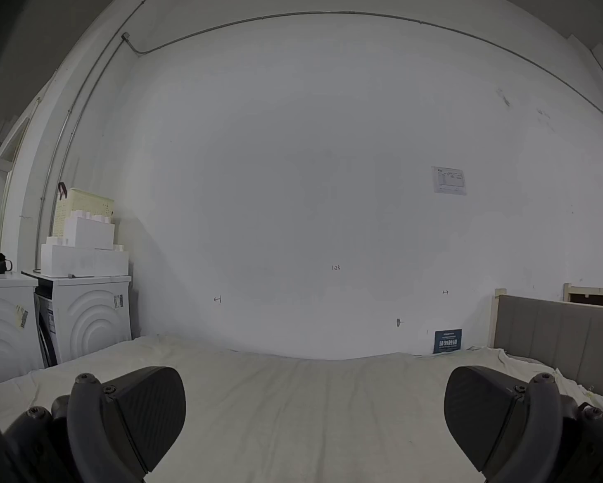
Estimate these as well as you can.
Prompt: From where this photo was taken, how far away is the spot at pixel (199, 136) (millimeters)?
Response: That's 1386 millimeters.

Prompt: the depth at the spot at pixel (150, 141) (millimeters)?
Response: The spot at pixel (150, 141) sits about 1447 millimeters away.

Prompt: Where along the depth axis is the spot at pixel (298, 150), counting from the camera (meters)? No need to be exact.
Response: That's 1.29 meters.

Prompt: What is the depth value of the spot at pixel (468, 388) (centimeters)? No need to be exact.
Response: It's about 6 centimeters away.

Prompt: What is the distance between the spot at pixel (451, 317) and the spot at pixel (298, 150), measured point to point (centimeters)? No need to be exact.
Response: Somewhere around 128 centimeters.

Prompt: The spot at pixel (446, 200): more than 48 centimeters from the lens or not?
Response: yes

